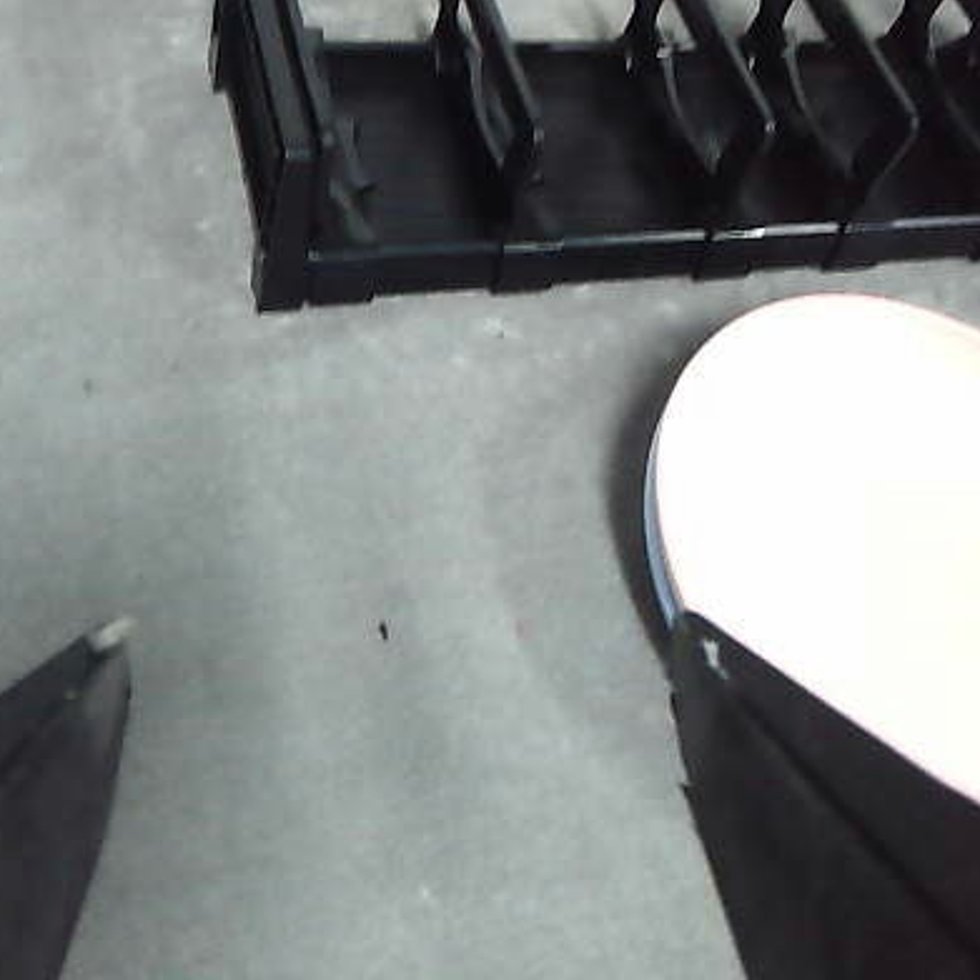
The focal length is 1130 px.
Is the gap between the gripper fingertips and the black plastic dish rack at [452, 159] larger than 21 centimeters, measured in a straight line? yes
Quick one: in the image, is the pink plate at [888, 502] right of the black plastic dish rack at [452, 159] or left of it? right
Image question: is the black plastic dish rack at [452, 159] up or down from the pink plate at [888, 502]? up
